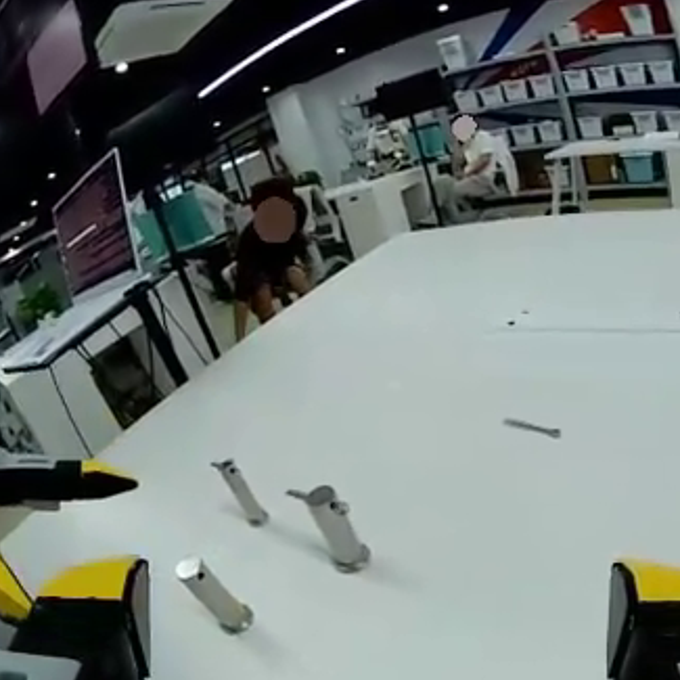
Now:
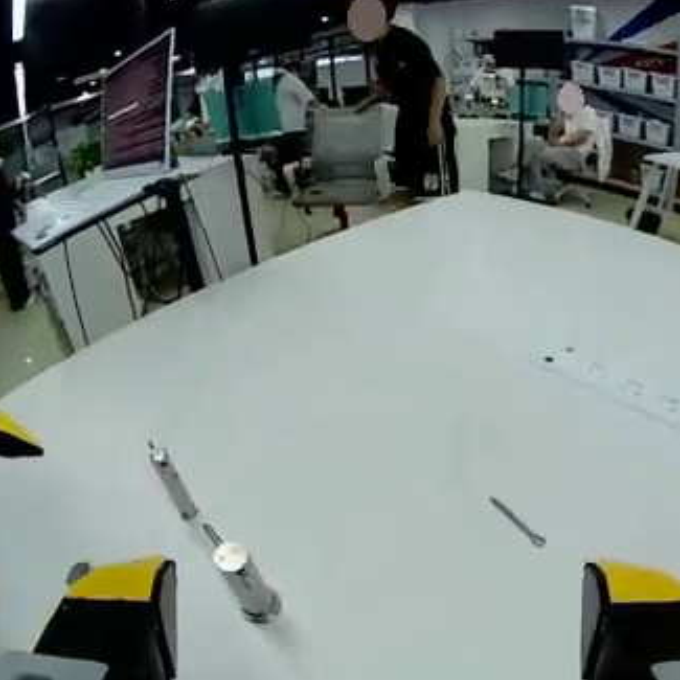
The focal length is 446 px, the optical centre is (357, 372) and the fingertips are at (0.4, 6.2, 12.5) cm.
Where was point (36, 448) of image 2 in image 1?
[131, 482]
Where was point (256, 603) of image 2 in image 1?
[347, 552]
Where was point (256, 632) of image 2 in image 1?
[351, 577]
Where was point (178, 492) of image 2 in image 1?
[247, 500]
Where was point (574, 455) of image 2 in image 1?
[557, 374]
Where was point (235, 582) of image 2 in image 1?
[328, 522]
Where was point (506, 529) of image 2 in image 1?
[524, 436]
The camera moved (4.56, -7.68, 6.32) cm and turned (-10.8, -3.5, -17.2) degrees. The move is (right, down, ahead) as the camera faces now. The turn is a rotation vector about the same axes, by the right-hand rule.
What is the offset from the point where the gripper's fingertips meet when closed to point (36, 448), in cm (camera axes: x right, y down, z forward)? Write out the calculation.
In image 1: (131, 482)
Lens distortion: too large to triangulate
Depth: about 25.3 cm
Right of the camera: about -22.8 cm
Down from the camera: about 5.5 cm
From the fingertips = (right, down, depth) - fingertips = (-22.8, 5.5, 25.3) - (0.4, 6.2, 12.5) = (-23.2, -0.7, 12.8) cm
Between the fingers? no
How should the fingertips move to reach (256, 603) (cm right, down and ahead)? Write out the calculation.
In image 1: (347, 552)
Lens distortion: too large to triangulate
Depth: about 22.7 cm
Right of the camera: about -5.8 cm
Down from the camera: about 13.3 cm
From the fingertips = (right, down, depth) - fingertips = (-5.8, 13.3, 22.7) - (0.4, 6.2, 12.5) = (-6.2, 7.1, 10.2) cm
Between the fingers? no
